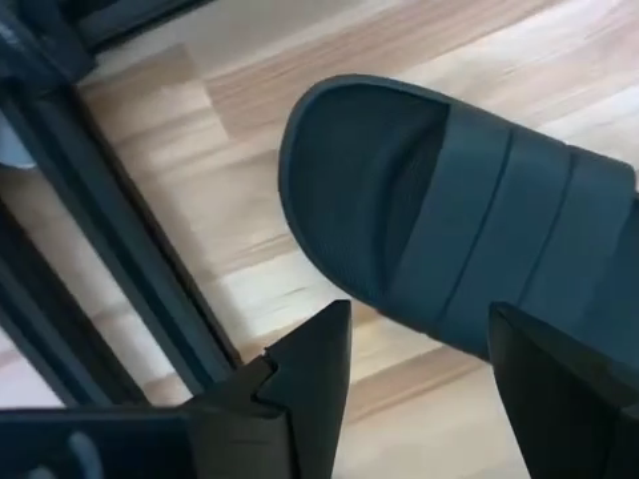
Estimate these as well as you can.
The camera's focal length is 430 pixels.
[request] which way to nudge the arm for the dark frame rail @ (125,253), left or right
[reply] My answer: left.
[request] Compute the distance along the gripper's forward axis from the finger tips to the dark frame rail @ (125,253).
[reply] 89 mm from the fingertips.
